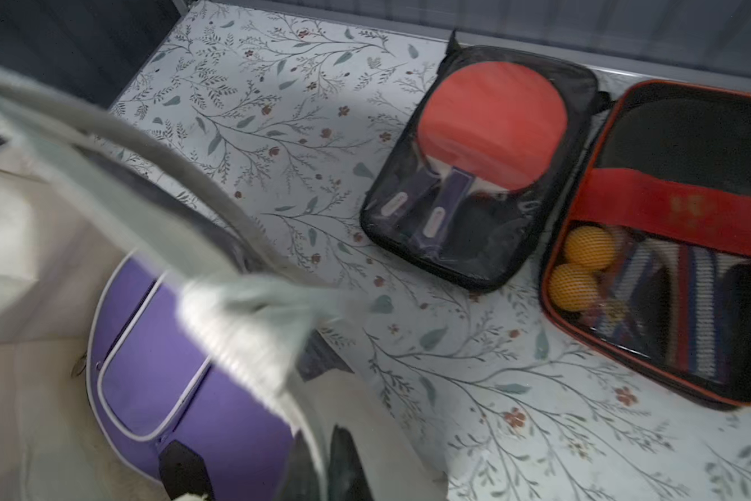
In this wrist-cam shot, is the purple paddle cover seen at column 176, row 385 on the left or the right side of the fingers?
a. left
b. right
a
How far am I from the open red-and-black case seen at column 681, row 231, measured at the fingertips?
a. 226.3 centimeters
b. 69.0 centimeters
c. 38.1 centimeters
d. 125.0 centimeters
c
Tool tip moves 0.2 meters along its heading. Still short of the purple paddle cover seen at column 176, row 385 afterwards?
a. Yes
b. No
b
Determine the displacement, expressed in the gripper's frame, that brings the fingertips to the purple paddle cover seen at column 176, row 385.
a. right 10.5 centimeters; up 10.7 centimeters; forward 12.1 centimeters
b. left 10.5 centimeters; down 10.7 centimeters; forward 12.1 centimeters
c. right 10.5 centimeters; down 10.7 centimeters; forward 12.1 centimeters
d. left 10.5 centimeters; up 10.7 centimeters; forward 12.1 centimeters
b
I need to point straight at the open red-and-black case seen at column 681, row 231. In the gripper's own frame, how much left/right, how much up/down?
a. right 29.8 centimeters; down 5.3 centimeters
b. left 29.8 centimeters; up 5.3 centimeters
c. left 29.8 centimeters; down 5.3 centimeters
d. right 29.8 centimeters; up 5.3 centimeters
a
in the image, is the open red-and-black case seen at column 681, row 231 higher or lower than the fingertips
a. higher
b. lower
a
